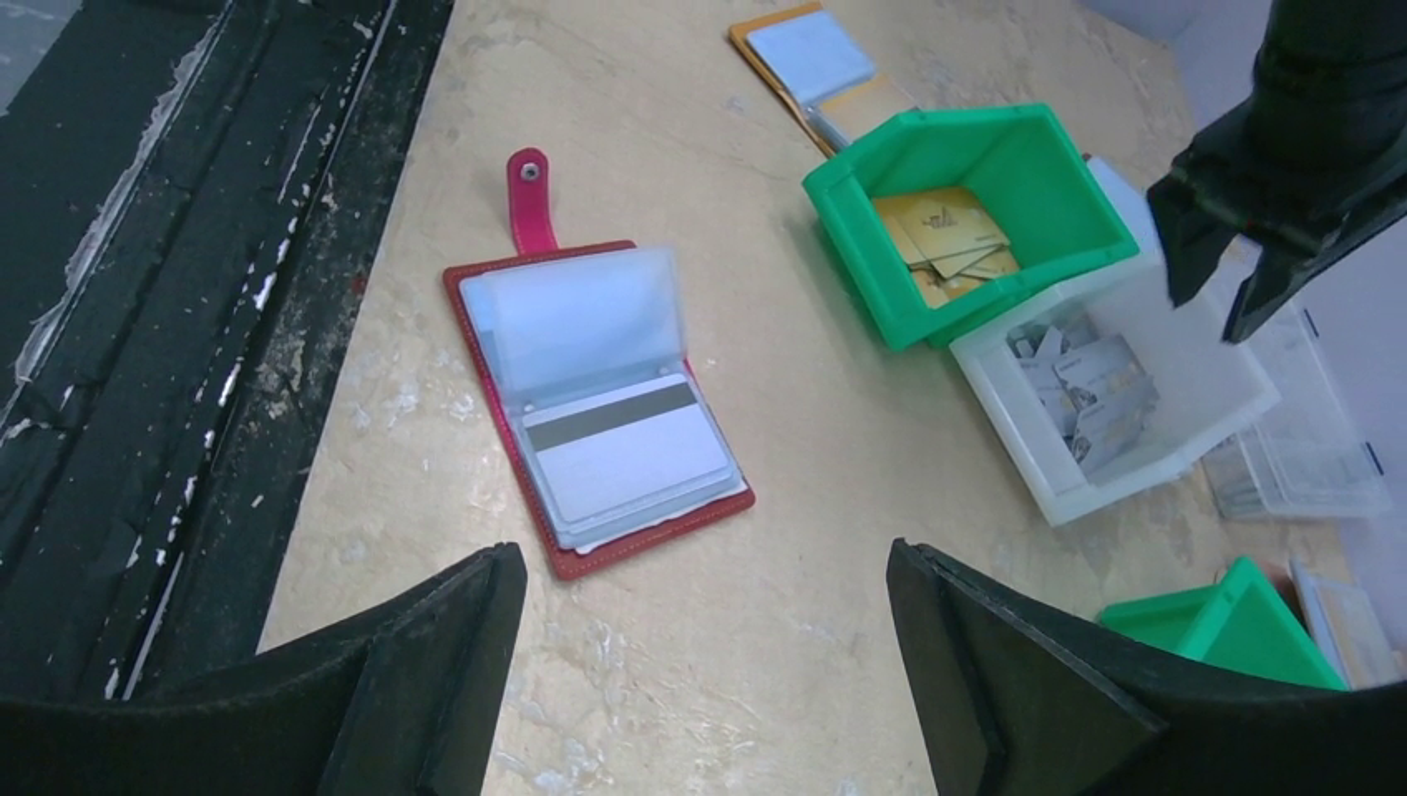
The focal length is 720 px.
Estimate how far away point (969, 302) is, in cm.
38.8
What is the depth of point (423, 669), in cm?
9.7
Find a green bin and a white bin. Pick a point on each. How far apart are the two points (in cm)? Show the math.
Green bin: at (994, 150), depth: about 48.6 cm
White bin: at (1213, 385), depth: about 46.9 cm
Gap across the image: about 21.2 cm
Depth gap = 48.6 - 46.9 = 1.7 cm
Straight-line distance = sqrt(gap across the image^2 + depth gap^2) = sqrt(21.2^2 + 1.7^2) = 21.3 cm
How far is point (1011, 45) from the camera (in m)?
0.656
